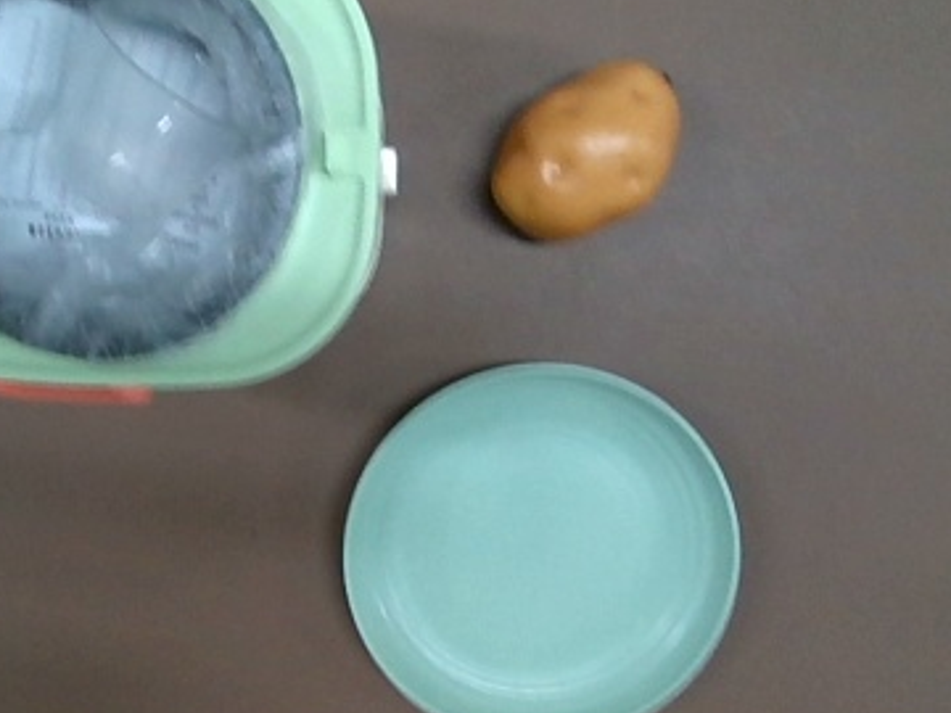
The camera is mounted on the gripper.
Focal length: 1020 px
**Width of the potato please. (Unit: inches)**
About 3.5 inches.

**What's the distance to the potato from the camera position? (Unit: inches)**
About 17.4 inches.

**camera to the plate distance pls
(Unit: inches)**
About 20.6 inches.

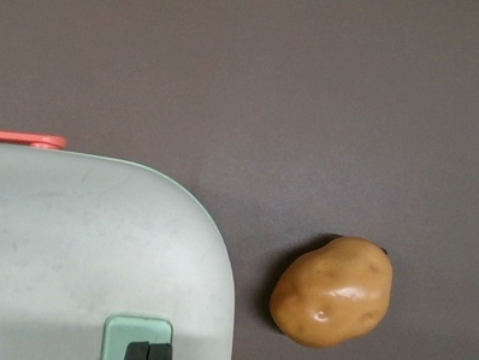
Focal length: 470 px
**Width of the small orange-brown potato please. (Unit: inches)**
About 3.5 inches.

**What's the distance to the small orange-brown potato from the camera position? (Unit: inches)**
About 12.1 inches.

